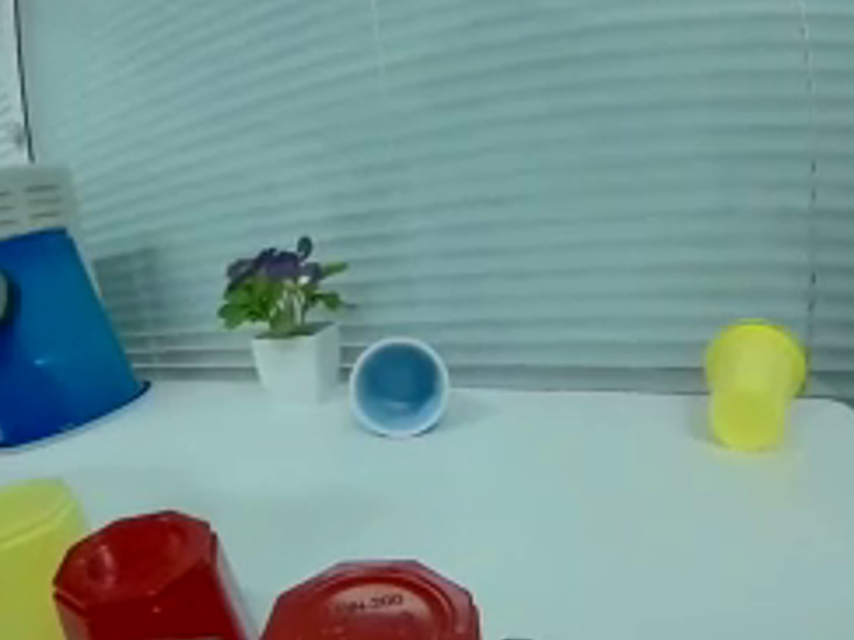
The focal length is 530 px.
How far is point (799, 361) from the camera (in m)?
0.303
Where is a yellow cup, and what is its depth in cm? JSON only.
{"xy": [757, 365], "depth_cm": 29.3}
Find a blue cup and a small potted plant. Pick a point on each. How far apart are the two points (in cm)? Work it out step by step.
Blue cup: at (57, 372), depth ≈ 17.8 cm
Small potted plant: at (274, 292), depth ≈ 45.2 cm
Offset across the image ≈ 8.2 cm
Depth offset = 45.2 - 17.8 = 27.4 cm
Total distance = sqrt(offset across the image^2 + depth offset^2) = sqrt(8.2^2 + 27.4^2) = 28.6 cm
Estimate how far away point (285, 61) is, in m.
0.488
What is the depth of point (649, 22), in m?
0.346
